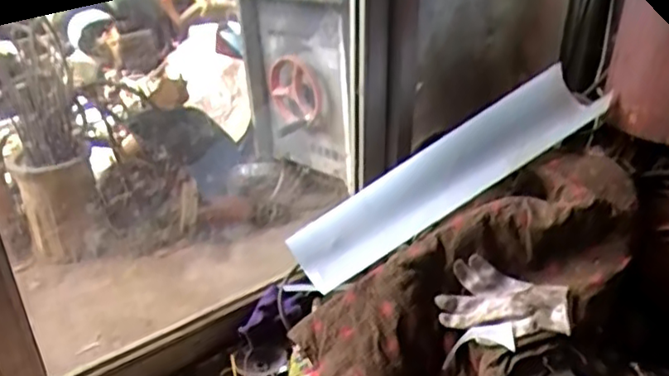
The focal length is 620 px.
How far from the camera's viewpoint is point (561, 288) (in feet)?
3.070

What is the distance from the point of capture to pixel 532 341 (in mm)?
895

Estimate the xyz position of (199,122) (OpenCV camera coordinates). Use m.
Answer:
(-0.260, -0.126, 1.187)

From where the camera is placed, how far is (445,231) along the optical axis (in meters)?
0.977

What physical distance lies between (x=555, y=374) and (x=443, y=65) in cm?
71.9

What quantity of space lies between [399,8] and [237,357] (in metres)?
0.698

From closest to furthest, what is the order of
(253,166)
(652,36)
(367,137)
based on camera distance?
(652,36) → (367,137) → (253,166)

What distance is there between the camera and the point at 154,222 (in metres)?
1.050

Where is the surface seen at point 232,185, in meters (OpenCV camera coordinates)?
(-0.287, -0.006, 1.740)

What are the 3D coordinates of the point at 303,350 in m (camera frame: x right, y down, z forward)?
(-0.047, 0.248, 0.945)

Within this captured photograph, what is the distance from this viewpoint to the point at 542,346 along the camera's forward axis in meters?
0.893

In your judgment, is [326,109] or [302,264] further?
[326,109]

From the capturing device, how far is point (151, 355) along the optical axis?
1.095m

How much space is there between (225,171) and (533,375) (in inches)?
39.78

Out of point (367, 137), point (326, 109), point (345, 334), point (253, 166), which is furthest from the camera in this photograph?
point (253, 166)

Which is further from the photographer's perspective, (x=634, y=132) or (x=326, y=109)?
(x=326, y=109)

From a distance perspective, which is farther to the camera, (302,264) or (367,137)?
(367,137)

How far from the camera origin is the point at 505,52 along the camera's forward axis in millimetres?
1734

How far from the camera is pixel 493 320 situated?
36.51 inches

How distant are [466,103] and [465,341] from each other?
68.1 cm

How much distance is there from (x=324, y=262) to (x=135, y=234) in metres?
0.331

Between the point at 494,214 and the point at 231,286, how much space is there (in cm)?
68.1

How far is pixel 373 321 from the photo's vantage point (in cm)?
91.6
